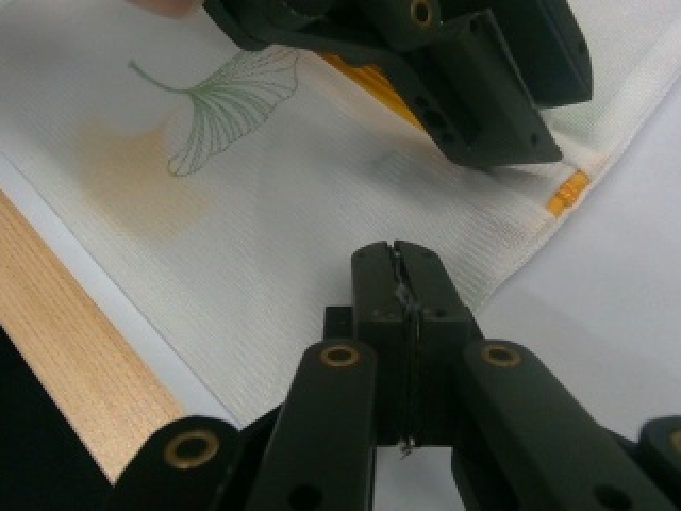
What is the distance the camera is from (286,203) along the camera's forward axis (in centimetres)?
12.8

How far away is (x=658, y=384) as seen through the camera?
0.10m

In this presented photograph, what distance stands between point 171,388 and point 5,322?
0.08 metres

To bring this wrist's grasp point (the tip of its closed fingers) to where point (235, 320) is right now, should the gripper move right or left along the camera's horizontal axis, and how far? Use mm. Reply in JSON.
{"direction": "left", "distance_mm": 39}

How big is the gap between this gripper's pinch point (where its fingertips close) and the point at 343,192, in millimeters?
29

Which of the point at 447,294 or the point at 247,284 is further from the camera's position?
the point at 247,284

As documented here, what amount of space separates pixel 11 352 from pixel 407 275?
0.15 m

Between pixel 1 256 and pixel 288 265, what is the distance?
12.0 cm

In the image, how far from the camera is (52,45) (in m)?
0.17

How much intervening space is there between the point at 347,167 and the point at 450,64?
0.148 ft

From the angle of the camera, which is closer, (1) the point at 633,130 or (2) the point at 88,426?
(1) the point at 633,130

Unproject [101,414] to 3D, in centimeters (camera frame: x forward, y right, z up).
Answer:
(14.3, -7.4, -4.9)

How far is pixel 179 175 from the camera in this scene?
0.14m

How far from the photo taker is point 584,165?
0.11m

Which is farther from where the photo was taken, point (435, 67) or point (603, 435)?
point (435, 67)

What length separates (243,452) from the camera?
0.171 feet

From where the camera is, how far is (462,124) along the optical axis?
0.324 feet

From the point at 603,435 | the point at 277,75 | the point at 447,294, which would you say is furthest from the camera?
the point at 277,75

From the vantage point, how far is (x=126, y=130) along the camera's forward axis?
14.9cm

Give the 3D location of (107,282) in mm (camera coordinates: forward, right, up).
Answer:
(134, -67, -8)

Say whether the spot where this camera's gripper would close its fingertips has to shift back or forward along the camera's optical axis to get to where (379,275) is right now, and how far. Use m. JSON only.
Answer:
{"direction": "back", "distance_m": 0.029}

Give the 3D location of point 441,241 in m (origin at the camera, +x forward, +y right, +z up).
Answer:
(0.116, 0.025, 0.003)

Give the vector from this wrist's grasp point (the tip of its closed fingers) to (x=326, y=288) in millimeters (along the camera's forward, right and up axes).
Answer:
(7, -15, -2)

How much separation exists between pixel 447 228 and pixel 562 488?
79 millimetres

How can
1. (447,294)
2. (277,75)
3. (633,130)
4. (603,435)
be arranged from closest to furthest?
(603,435) → (447,294) → (633,130) → (277,75)

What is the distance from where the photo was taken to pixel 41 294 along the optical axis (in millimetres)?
162

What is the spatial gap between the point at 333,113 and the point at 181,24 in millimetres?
71
